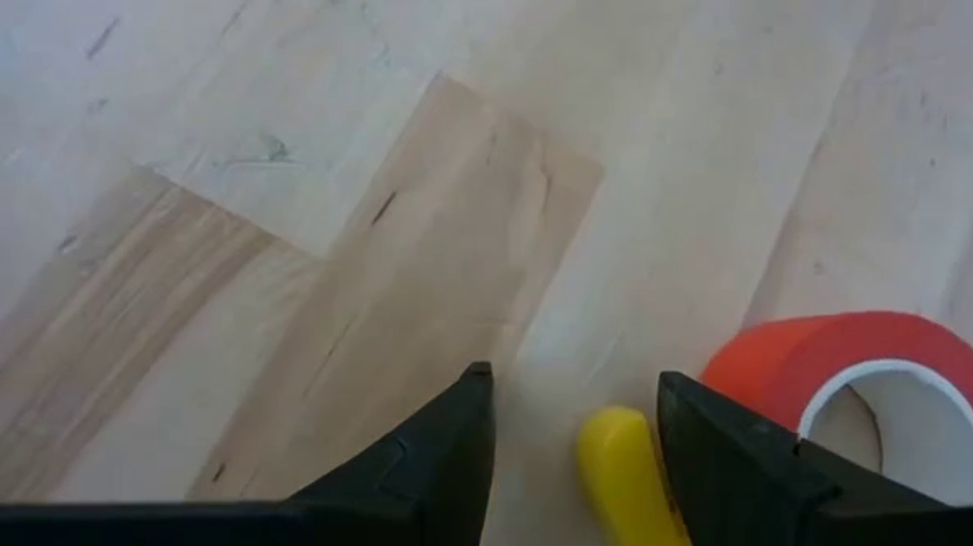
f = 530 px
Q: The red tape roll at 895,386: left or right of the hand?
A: Pretty sure it's right.
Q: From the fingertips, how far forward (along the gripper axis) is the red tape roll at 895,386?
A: 0.6 in ahead.
